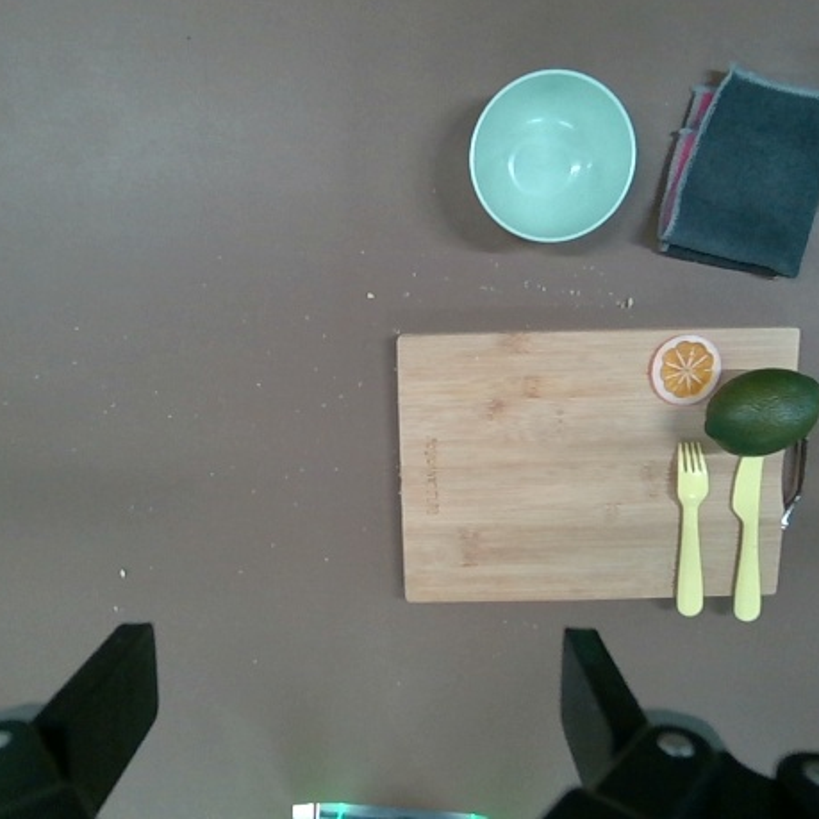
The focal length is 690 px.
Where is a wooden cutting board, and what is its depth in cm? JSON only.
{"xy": [539, 439], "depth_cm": 57.8}
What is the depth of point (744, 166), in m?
0.527
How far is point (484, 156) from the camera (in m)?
0.517
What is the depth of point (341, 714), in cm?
65.2
